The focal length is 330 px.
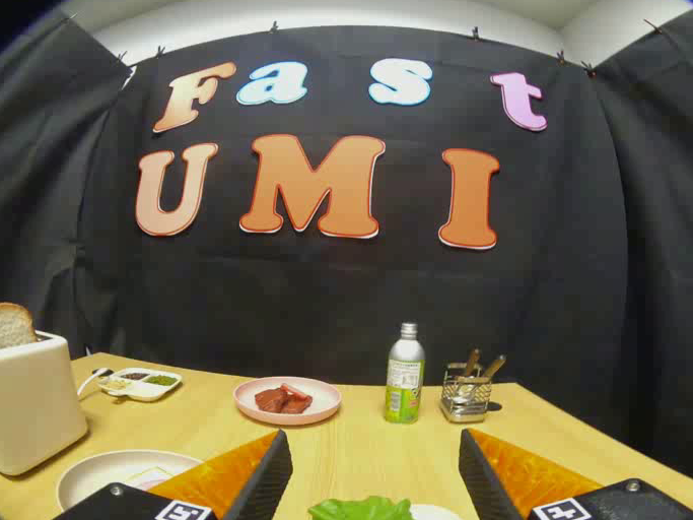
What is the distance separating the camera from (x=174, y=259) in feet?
2.974

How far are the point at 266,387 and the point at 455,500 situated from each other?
473 millimetres

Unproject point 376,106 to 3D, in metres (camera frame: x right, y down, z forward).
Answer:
(0.075, -0.513, 0.864)

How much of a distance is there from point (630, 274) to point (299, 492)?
890 millimetres

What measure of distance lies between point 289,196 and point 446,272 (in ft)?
1.529

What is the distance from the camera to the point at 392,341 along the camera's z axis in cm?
81.6

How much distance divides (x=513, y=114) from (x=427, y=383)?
933mm

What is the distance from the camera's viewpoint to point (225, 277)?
34.54 inches

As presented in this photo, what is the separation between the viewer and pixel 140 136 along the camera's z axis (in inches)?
38.67

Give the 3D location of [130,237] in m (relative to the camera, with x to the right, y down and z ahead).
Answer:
(-0.722, -0.112, 0.942)

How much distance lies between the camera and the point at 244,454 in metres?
0.105

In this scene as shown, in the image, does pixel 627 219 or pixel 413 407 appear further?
pixel 627 219

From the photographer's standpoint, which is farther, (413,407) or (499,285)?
(499,285)

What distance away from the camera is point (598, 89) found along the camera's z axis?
695mm

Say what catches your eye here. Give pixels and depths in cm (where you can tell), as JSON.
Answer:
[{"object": "wire basket", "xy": [467, 395]}, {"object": "toaster", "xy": [12, 400]}, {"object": "small divided dish", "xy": [141, 384], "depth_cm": 53.7}, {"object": "pink plate", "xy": [324, 403]}, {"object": "bottle", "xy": [406, 374], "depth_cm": 50.0}, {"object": "black cloth wall", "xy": [349, 297], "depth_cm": 83.5}]

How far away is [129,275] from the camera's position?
3.060ft

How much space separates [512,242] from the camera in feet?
2.596

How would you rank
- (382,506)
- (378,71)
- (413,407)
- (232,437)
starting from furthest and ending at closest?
(378,71), (413,407), (232,437), (382,506)
